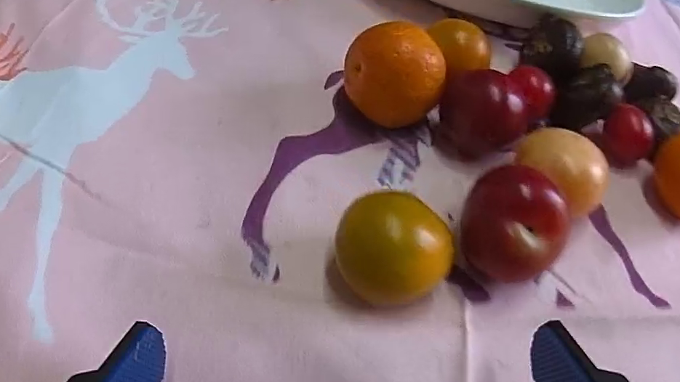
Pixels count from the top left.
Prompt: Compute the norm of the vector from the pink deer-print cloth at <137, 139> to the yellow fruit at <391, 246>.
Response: About 12.9 centimetres.

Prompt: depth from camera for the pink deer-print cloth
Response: About 18.6 centimetres.

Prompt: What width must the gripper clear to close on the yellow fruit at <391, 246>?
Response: My estimate is 3.6 centimetres.

